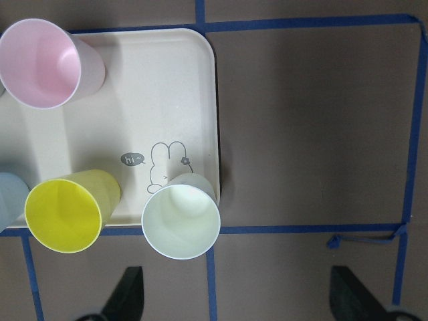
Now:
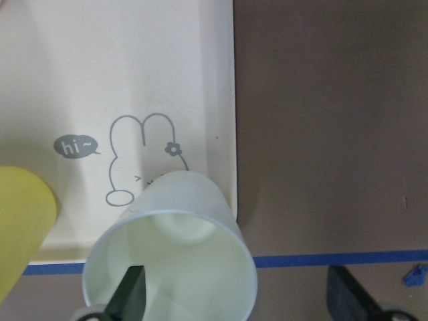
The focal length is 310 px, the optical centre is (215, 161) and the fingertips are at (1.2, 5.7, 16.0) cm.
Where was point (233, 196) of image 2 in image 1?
[218, 188]
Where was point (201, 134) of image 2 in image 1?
[200, 153]
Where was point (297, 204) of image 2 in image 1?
[256, 195]
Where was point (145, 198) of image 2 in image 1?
[169, 185]
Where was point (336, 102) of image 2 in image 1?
[275, 136]
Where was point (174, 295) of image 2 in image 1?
[184, 237]
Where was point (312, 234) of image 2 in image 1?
[266, 213]
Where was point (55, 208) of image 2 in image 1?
[119, 194]
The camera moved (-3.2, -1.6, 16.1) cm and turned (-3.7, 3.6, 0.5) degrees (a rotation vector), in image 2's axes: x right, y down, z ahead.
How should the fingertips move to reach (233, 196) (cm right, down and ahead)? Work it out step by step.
In image 1: (218, 188)
Lens distortion: small
Without the rotation = (218, 188) rotated by (3.7, -3.6, -0.5) degrees = (199, 168)
Disparity in x = 199 - 233 = -34 px
Pixels from centre = 199 - 215 = -16 px
Depth = (focal length * move right - pixels from centre * move ahead) / disparity = (310 * (-3.2) - (-16) * 16.1) / (-34) = (-992 - (-257.6)) / (-34) = -734.4 / (-34) = 21.6 cm
Right of the camera = (x - centre x) * depth / focal length = (233 - 215) * 21.6 / 310 = 1.3 cm
Down from the camera = (y - centre y) * depth / focal length = (196 - 161) * 21.6 / 310 = 2.4 cm
From the fingertips = (right, down, depth) - fingertips = (1.3, 2.4, 21.6) - (1.2, 5.7, 16.0) = (0.1, -3.3, 5.6) cm
Would the fingertips close on that exact spot? no
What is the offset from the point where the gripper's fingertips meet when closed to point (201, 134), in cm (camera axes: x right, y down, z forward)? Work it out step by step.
In image 1: (200, 153)
Lens distortion: small
Without the rotation = (200, 153) rotated by (3.7, -3.6, -0.5) degrees = (180, 133)
Disparity in x = 180 - 201 = -21 px
Pixels from centre = 180 - 215 = -35 px
Depth = (focal length * move right - pixels from centre * move ahead) / disparity = (310 * (-3.2) - (-35) * 16.1) / (-21) = (-992 - (-563.5)) / (-21) = -428.5 / (-21) = 20.4 cm
Right of the camera = (x - centre x) * depth / focal length = (201 - 215) * 20.4 / 310 = -0.9 cm
Down from the camera = (y - centre y) * depth / focal length = (134 - 161) * 20.4 / 310 = -1.8 cm
From the fingertips = (right, down, depth) - fingertips = (-0.9, -1.8, 20.4) - (1.2, 5.7, 16.0) = (-2.1, -7.5, 4.4) cm
Would the fingertips close on that exact spot? no
